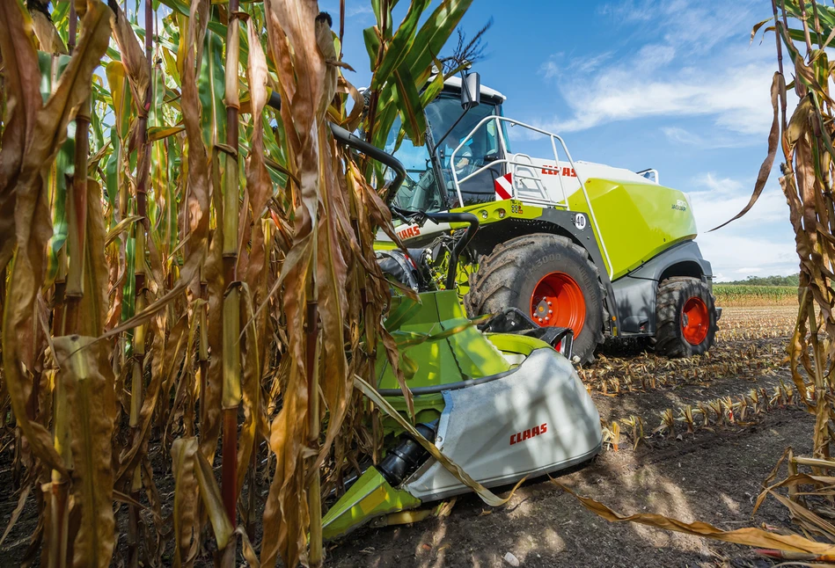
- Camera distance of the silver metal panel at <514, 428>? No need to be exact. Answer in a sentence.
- I'd estimate 9 ft.
